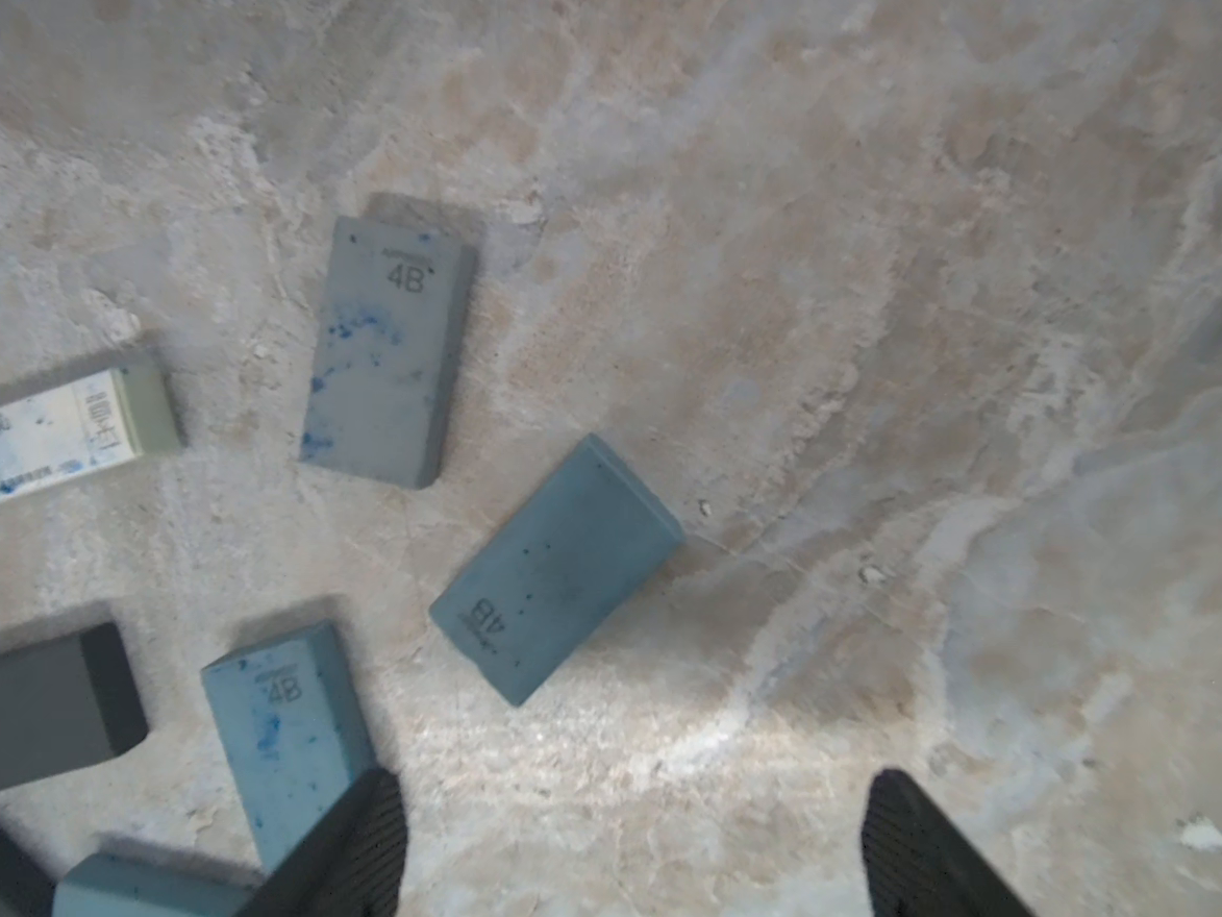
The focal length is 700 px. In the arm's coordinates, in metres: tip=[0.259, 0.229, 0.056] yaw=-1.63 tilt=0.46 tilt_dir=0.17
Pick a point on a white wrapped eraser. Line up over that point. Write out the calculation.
White wrapped eraser: pixel (57, 432)
Spot straight below the gripper: (668, 682)
Error right in the image ~ -0.117 m
Error up in the image ~ 0.045 m
Image right, in the arm's axes = (cos(yaw), sin(yaw)) = (cos(-1.63), sin(-1.63)) = (-0.059, -0.998)
Image up, in the arm's axes = (-sin(yaw), cos(yaw)) = (0.998, -0.059)
Move = error right * image right + error up * image up = -0.117 * (-0.059, -0.998) + 0.045 * (0.998, -0.059) = (0.052, 0.114) m
New position = tip + move = (0.259, 0.229) + (0.052, 0.114) = (0.311, 0.343) m
Length of the move = sqrt(0.052**2 + 0.114**2) = 0.125 m
Lined up already (within 0.02 m)? 0.125 >= 0.02, so no
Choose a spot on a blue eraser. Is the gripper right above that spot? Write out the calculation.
Blue eraser: pixel (285, 738)
Spot straight below the gripper: (668, 682)
Error right in the image ~ -0.074 m
Error up in the image ~ -0.009 m
Image right, in the arm's axes = (cos(yaw), sin(yaw)) = (cos(-1.63), sin(-1.63)) = (-0.059, -0.998)
Image up, in the arm's axes = (-sin(yaw), cos(yaw)) = (0.998, -0.059)
Move = error right * image right + error up * image up = -0.074 * (-0.059, -0.998) + (-0.009) * (0.998, -0.059) = (-0.005, 0.074) m
New position = tip + move = (0.259, 0.229) + (-0.005, 0.074) = (0.254, 0.303) m
Length of the move = sqrt((-0.005)**2 + 0.074**2) = 0.074 m
Lined up (within 0.02 m)? 0.074 >= 0.02, so no
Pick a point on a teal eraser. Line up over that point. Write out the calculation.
Teal eraser: pixel (554, 570)
Spot straight below the gripper: (668, 682)
Error right in the image ~ -0.020 m
Error up in the image ~ 0.023 m
Image right, in the arm's axes = (cos(yaw), sin(yaw)) = (cos(-1.63), sin(-1.63)) = (-0.059, -0.998)
Image up, in the arm's axes = (-sin(yaw), cos(yaw)) = (0.998, -0.059)
Move = error right * image right + error up * image up = -0.020 * (-0.059, -0.998) + 0.023 * (0.998, -0.059) = (0.024, 0.019) m
New position = tip + move = (0.259, 0.229) + (0.024, 0.019) = (0.283, 0.248) m
Length of the move = sqrt(0.024**2 + 0.019**2) = 0.031 m
Lined up already (within 0.02 m)? 0.031 >= 0.02, so no
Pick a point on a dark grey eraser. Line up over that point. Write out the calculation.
Dark grey eraser: pixel (22, 713)
Spot straight below the gripper: (668, 682)
Error right in the image ~ -0.131 m
Error up in the image ~ -0.008 m
Image right, in the arm's axes = (cos(yaw), sin(yaw)) = (cos(-1.63), sin(-1.63)) = (-0.059, -0.998)
Image up, in the arm's axes = (-sin(yaw), cos(yaw)) = (0.998, -0.059)
Move = error right * image right + error up * image up = -0.131 * (-0.059, -0.998) + (-0.008) * (0.998, -0.059) = (0.000, 0.131) m
New position = tip + move = (0.259, 0.229) + (0.000, 0.131) = (0.259, 0.360) m
Length of the move = sqrt(0.000**2 + 0.131**2) = 0.131 m
Lined up already (within 0.02 m)? 0.131 >= 0.02, so no
